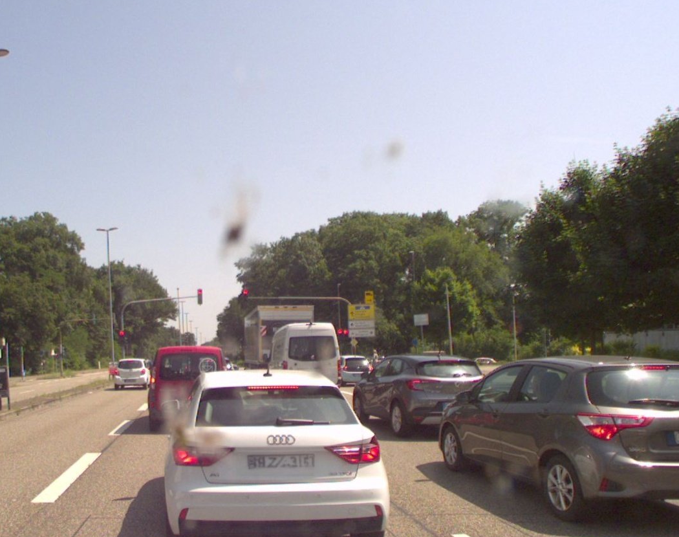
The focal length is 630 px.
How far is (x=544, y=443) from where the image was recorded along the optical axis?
6450 millimetres

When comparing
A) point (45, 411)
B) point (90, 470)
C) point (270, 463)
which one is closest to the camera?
point (270, 463)

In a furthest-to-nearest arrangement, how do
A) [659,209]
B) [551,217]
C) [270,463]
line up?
[551,217] → [659,209] → [270,463]

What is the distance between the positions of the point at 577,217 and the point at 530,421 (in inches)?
855

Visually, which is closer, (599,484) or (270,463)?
(270,463)

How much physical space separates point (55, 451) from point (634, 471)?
805 centimetres

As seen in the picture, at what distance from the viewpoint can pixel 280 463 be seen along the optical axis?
4.39 meters

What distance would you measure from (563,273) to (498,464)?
19.4 m

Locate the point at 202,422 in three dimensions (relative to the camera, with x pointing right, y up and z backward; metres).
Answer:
(-1.02, -1.11, -4.43)

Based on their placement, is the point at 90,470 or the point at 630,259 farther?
the point at 630,259

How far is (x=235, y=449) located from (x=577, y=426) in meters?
3.28

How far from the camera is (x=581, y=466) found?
19.3ft

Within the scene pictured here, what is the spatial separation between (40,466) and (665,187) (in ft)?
61.5

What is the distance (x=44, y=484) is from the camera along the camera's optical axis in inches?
266

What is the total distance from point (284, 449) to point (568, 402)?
122 inches

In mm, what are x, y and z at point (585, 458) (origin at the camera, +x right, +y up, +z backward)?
(2043, -1664, -5914)

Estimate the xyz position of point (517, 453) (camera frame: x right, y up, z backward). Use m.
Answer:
(1.78, -1.96, -7.05)

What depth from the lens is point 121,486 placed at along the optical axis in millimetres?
6930

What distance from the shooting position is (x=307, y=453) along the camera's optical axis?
14.8 ft

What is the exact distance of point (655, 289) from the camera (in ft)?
67.7

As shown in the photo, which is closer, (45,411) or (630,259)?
(45,411)

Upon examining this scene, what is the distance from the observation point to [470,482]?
7.76m

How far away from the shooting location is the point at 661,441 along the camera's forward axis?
598cm
